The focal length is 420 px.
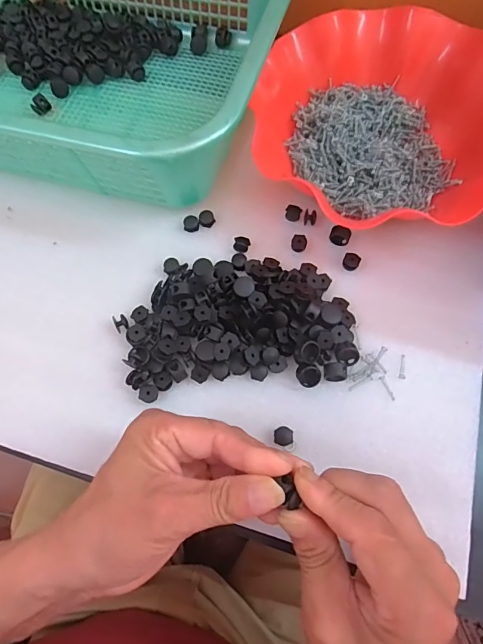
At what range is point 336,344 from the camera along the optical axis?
314 millimetres

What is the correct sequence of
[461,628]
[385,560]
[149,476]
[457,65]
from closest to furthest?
[385,560] → [149,476] → [457,65] → [461,628]

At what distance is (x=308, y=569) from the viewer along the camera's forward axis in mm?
217

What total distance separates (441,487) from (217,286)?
215 mm

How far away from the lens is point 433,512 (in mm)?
281

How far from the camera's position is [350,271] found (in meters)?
0.353

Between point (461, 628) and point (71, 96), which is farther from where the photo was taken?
point (461, 628)

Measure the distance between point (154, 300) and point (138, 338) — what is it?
3.4 cm

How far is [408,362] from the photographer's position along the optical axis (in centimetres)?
32.1

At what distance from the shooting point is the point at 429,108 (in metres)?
0.393

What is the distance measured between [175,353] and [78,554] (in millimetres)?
147

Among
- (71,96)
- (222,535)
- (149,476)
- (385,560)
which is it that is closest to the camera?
(385,560)

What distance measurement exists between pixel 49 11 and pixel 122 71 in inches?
5.45

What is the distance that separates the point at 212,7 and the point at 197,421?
447mm

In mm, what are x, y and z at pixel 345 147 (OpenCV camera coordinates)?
(90, -151, 367)

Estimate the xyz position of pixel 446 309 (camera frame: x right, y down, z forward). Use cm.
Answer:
(16.3, -1.0, 33.7)

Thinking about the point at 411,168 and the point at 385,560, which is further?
the point at 411,168

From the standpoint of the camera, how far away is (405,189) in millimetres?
352

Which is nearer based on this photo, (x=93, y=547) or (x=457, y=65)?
(x=93, y=547)

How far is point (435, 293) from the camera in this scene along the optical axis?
0.344m

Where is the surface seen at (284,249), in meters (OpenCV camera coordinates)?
(0.037, -0.062, 0.364)

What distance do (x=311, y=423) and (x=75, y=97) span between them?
0.401 meters

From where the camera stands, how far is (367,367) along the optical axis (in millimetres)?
319
